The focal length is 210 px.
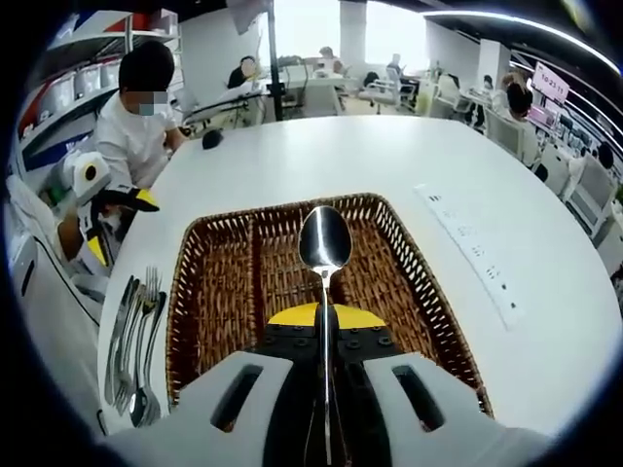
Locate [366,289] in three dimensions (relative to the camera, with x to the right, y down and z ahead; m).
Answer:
(0.051, 0.079, 0.213)

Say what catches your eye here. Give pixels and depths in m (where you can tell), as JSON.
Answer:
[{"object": "basket", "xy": [216, 292], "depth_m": 0.210}, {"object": "spoon", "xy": [324, 238], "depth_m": 0.157}, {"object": "printed paper strip", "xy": [475, 255], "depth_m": 0.239}, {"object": "person", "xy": [131, 122]}]

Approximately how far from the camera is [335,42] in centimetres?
266.2

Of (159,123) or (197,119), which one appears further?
(197,119)

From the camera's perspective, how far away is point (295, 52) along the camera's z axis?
8.744ft

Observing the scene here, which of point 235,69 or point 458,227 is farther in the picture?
point 235,69

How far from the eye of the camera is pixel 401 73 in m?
2.72

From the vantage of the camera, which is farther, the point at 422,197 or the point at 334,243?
the point at 422,197

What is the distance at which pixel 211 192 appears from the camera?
0.36 metres

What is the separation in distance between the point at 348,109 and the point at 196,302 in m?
2.81

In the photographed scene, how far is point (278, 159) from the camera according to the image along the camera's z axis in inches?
17.44

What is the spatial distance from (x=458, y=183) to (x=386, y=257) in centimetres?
28.0

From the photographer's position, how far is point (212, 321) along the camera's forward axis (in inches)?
7.21

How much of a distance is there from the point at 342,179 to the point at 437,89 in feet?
10.53

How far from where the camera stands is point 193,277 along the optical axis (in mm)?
210

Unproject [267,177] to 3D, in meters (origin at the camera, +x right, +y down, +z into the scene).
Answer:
(-0.103, -0.079, 0.390)

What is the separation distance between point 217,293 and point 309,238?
0.14m

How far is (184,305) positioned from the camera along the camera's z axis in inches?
6.75
